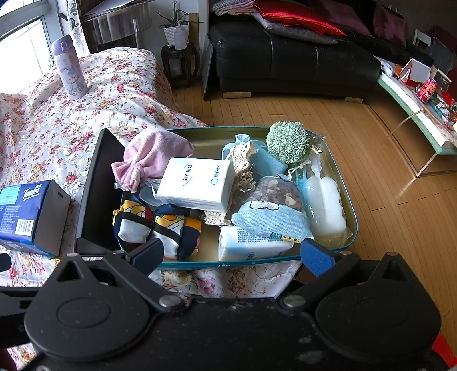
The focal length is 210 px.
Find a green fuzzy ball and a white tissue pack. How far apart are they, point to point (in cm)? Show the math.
Green fuzzy ball: pixel (288, 140), depth ~ 26.5 cm
White tissue pack: pixel (196, 183), depth ~ 20.3 cm
Gap in the image plane ~ 12.0 cm
Depth gap = 26.5 - 20.3 = 6.2 cm
Straight-line distance = sqrt(gap in the image plane**2 + depth gap**2) = sqrt(12.0**2 + 6.2**2) = 13.5 cm
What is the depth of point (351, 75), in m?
0.915
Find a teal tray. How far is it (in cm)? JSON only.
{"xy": [350, 205], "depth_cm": 25.1}
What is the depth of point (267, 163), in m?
0.286
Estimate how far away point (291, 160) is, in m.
0.278
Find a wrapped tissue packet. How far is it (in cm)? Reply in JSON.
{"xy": [248, 244], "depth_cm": 19.4}
